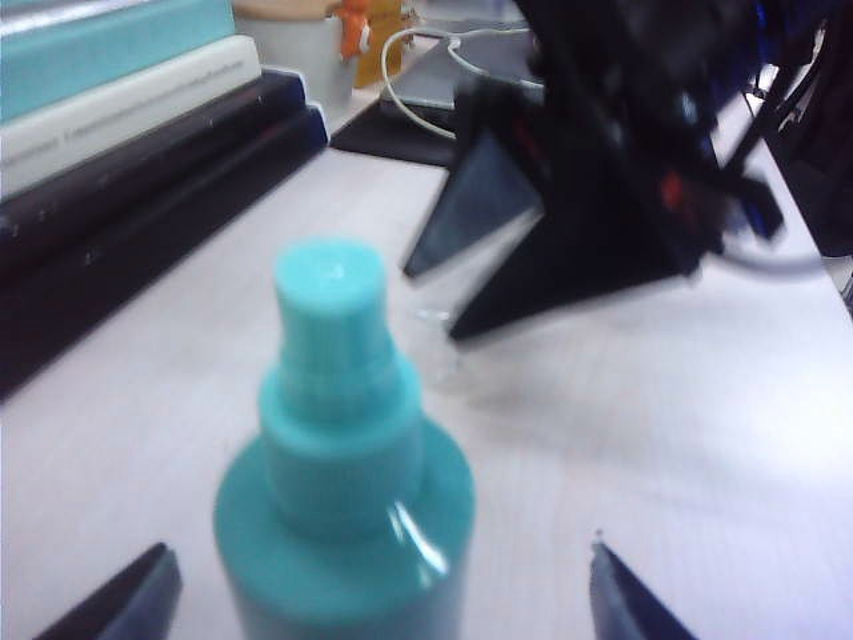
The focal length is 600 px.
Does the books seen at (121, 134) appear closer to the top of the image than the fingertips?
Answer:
yes
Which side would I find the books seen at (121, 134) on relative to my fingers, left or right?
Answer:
left
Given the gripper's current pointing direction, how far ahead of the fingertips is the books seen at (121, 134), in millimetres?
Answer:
237 millimetres
